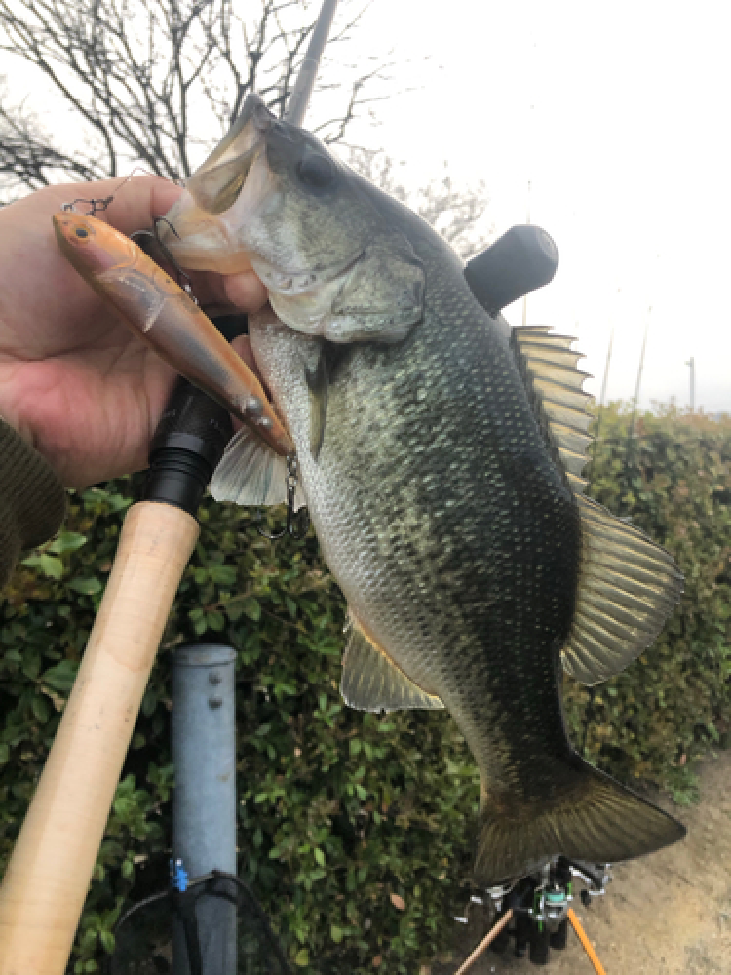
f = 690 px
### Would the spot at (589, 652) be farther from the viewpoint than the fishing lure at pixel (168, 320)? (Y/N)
Y

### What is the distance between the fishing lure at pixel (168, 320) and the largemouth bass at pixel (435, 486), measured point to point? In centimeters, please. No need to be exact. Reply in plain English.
~11 centimeters

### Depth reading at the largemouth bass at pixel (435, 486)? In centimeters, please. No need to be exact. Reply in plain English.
It's roughly 26 centimeters from the lens.

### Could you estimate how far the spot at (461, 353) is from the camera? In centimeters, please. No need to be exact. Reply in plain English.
Maybe 27 centimeters.

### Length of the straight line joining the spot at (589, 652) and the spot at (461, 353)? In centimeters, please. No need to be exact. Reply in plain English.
Around 13 centimeters.

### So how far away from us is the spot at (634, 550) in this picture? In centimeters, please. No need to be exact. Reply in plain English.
About 28 centimeters from the camera.

